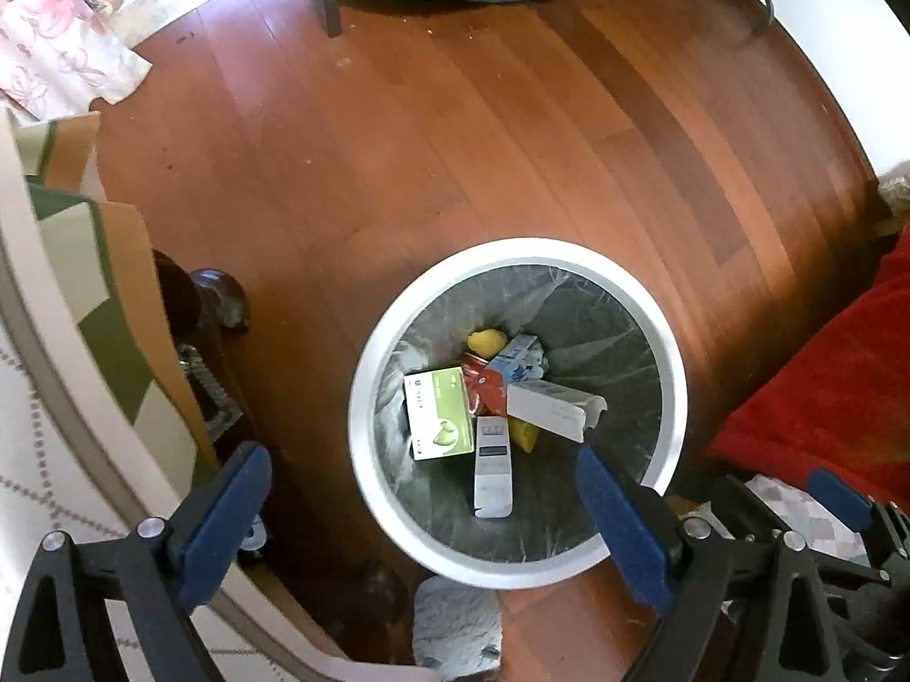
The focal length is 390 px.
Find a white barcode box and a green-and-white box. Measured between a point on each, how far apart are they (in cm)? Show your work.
White barcode box: at (553, 410), depth: about 35.0 cm
Green-and-white box: at (439, 421), depth: about 37.1 cm
Offset in the image plane: about 10.6 cm
Depth offset = 37.1 - 35.0 = 2.1 cm
Straight-line distance = sqrt(offset in the image plane^2 + depth offset^2) = sqrt(10.6^2 + 2.1^2) = 10.8 cm
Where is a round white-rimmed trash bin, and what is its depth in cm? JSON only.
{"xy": [365, 371], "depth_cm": 24.6}
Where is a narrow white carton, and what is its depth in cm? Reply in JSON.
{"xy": [492, 464], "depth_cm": 35.2}
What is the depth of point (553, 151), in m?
0.552
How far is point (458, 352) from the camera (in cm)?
44.7
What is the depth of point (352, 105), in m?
0.550
